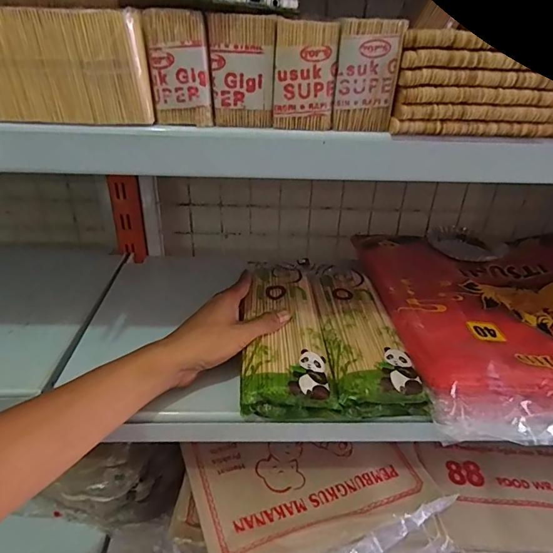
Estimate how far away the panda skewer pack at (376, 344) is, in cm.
46.8
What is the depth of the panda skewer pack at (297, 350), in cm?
45.9
